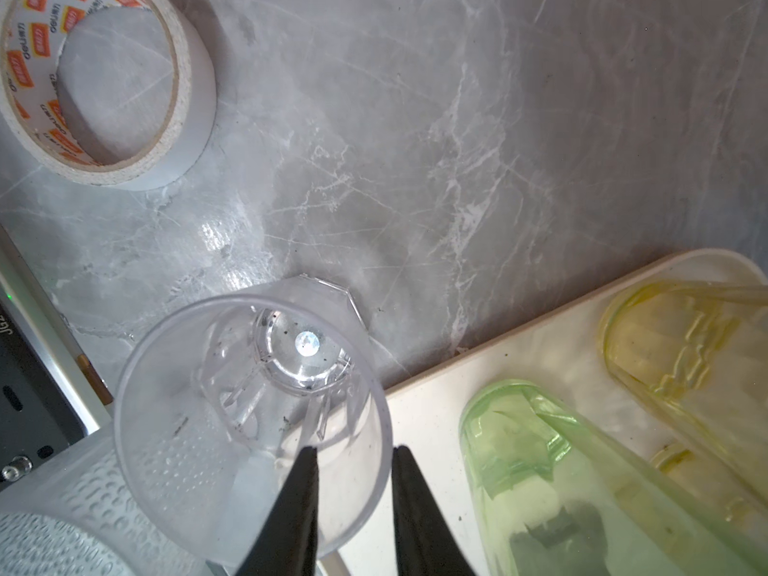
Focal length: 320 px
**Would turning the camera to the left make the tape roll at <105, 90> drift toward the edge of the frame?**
no

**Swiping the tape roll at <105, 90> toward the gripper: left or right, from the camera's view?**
right

